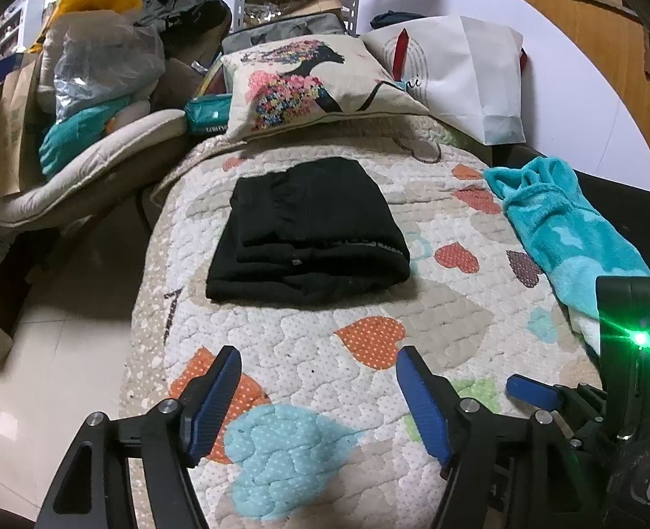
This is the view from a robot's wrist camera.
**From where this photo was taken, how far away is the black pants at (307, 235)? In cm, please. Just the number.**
23.2

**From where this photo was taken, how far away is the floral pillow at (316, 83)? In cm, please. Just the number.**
41.7

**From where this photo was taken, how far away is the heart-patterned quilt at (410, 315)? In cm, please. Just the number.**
25.5

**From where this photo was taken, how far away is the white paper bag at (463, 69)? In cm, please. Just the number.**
45.5

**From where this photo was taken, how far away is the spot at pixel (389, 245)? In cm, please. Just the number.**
24.6

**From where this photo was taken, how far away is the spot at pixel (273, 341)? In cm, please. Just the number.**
21.7

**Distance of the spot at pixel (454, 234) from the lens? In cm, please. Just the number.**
36.0

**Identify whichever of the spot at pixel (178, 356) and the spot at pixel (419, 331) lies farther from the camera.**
spot at pixel (419, 331)

